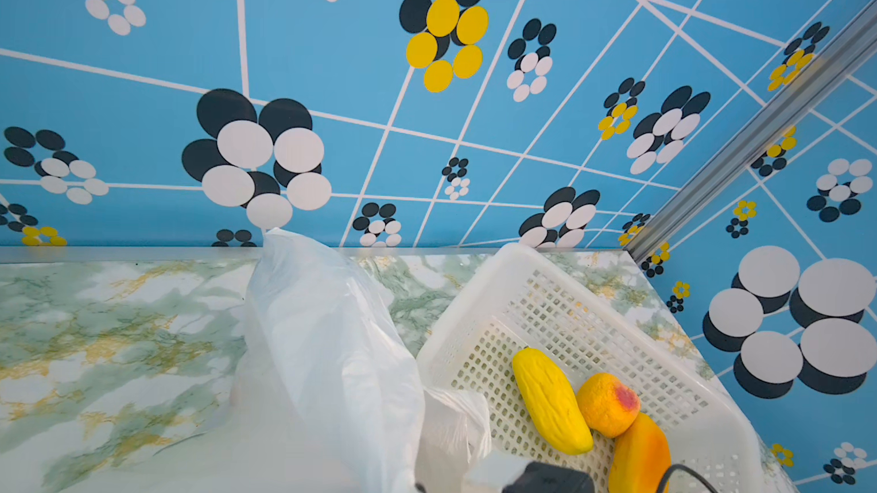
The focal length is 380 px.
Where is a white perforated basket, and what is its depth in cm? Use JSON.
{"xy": [521, 306], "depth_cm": 52.0}
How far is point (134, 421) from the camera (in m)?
0.35
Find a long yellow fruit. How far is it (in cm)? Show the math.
Position in the image: (540, 377)
Edges: (528, 412), (574, 392)
Size in pixels = √((574 - 528)² + (412 - 392)²) = 50 px
Actual size ≈ 5.5 cm
Depth = focal length · actual size / size in pixels = 380 · 5.5 / 50 = 41.8 cm
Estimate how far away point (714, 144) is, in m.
0.63
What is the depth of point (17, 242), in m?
0.42
